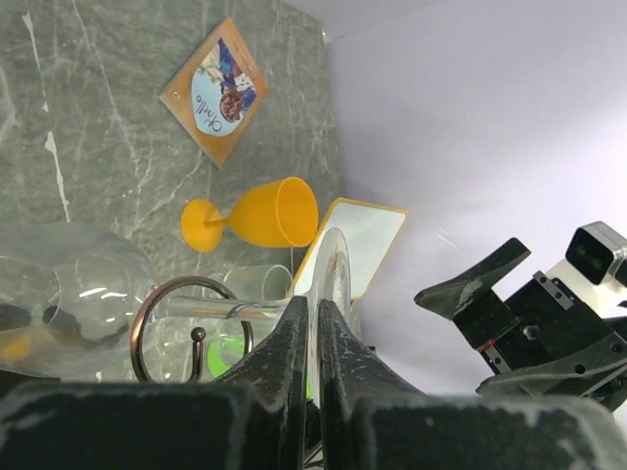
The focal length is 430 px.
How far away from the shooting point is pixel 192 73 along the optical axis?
0.594m

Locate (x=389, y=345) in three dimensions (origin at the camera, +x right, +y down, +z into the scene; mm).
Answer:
(176, 255, 976)

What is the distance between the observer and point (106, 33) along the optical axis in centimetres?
49.9

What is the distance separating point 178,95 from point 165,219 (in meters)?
0.168

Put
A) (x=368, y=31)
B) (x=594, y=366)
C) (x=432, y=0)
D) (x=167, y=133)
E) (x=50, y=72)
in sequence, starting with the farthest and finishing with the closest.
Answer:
(x=368, y=31), (x=432, y=0), (x=167, y=133), (x=50, y=72), (x=594, y=366)

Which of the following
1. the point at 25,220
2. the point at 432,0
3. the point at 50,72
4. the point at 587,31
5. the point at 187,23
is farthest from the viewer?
the point at 432,0

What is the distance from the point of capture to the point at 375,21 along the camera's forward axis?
0.894 metres

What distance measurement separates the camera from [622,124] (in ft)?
2.280

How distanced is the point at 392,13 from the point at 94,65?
2.000 feet

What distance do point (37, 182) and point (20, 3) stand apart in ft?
0.577

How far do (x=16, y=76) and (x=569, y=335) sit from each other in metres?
0.561

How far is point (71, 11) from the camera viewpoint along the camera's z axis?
46.7 centimetres

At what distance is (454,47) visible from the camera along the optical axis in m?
0.824

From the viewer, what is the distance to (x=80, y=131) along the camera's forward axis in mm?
464

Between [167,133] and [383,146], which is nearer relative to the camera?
[167,133]

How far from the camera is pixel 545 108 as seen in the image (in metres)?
0.751

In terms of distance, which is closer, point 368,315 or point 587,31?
point 587,31

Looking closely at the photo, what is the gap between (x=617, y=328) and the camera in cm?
39.3

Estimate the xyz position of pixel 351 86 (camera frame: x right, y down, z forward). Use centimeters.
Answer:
(8.5, -32.7, 95.0)

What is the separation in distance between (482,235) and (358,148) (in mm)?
326

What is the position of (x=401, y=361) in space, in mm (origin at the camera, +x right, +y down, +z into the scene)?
(203, 290, 967)

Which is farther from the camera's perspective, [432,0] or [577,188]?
[432,0]

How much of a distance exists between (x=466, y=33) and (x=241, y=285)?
63.0 centimetres
